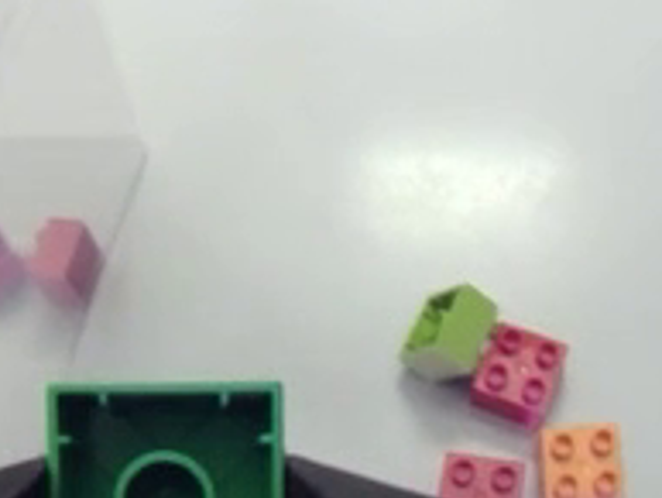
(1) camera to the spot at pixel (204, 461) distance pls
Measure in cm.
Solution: 10.2
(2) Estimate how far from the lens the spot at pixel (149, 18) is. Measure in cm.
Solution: 47.1
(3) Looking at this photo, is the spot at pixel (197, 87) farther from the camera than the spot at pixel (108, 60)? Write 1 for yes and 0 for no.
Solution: 1
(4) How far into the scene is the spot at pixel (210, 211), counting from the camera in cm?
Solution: 38.5
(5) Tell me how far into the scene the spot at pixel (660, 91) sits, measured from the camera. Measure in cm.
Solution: 38.6
